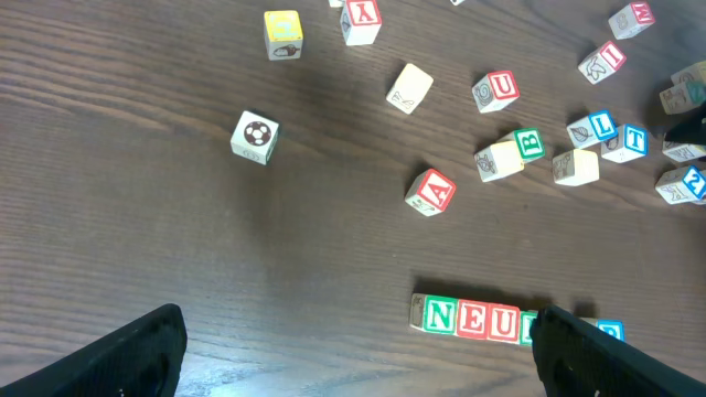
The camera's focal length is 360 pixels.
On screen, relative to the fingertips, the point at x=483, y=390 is lower.
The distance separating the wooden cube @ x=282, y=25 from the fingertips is 295 millimetres.
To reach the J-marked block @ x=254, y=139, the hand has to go left.
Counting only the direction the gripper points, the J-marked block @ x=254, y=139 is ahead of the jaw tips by 208 millimetres.
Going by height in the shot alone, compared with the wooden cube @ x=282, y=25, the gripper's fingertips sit lower.
